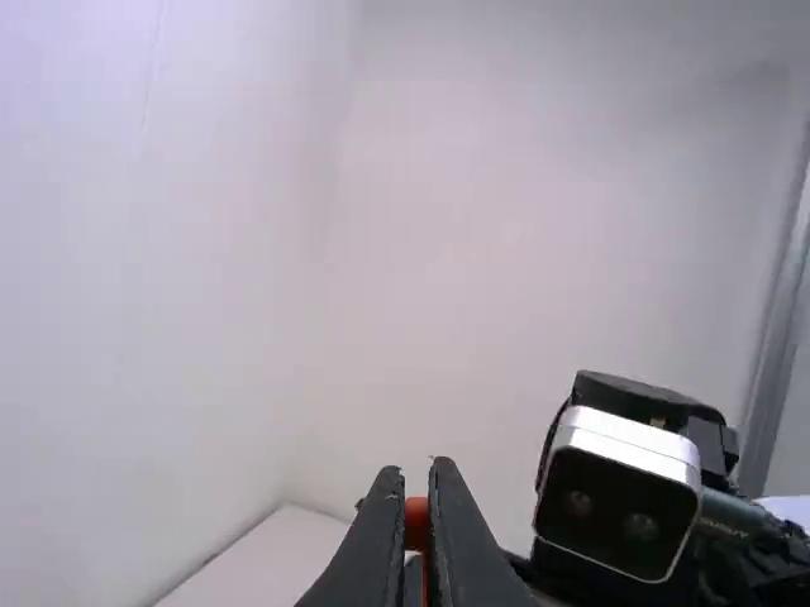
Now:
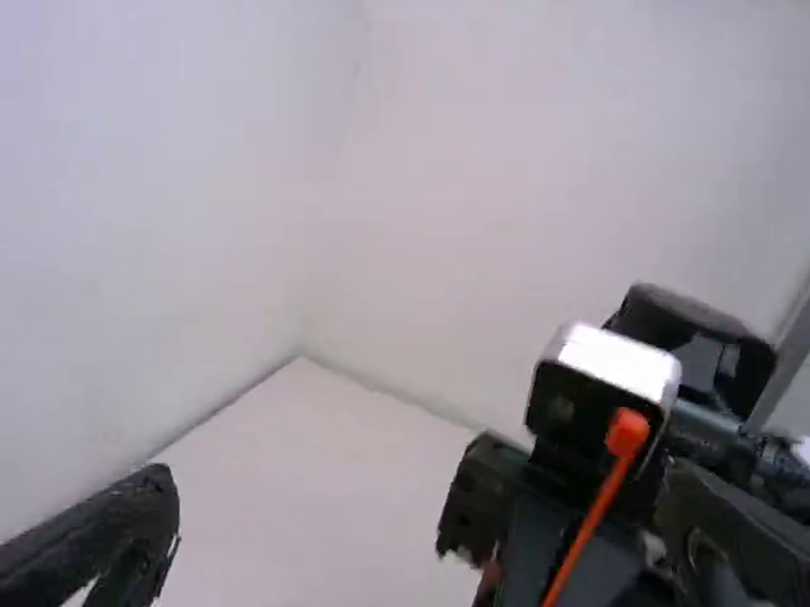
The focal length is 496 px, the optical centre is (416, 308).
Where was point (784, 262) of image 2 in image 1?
[727, 352]
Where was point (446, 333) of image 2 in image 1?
[429, 460]
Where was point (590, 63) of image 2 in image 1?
[521, 204]
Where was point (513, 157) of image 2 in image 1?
[469, 287]
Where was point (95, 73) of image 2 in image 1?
[96, 247]
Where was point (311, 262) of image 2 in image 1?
[292, 404]
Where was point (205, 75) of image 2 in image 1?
[189, 242]
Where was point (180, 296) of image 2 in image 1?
[161, 444]
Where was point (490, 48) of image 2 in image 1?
[436, 200]
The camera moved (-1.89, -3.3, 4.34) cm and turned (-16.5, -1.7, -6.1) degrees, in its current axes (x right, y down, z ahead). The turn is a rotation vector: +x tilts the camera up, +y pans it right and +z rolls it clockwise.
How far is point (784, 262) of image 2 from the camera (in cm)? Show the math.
Match in image 1: (727, 352)
Lens distortion: small
Without the rotation = (727, 352) rotated by (16.5, 1.7, 6.1) degrees = (751, 242)
Parallax in x = 751 - 784 = -33 px
Pixels from centre = 751 - 416 = 335 px
Depth = (focal length * move right - pixels from centre * move ahead) / parallax = (496 * (-1.89) - 335 * 4.34) / (-33) = (-937.44 - 1453.9) / (-33) = -2391.34 / (-33) = 72.5 cm
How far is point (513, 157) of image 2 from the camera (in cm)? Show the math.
Match in image 1: (469, 287)
Lens distortion: small
Without the rotation = (469, 287) rotated by (16.5, 1.7, 6.1) degrees = (497, 145)
Parallax in x = 497 - 513 = -16 px
Pixels from centre = 497 - 416 = 81 px
Depth = (focal length * move right - pixels from centre * move ahead) / parallax = (496 * (-1.89) - 81 * 4.34) / (-16) = (-937.44 - 351.54) / (-16) = -1288.98 / (-16) = 80.6 cm
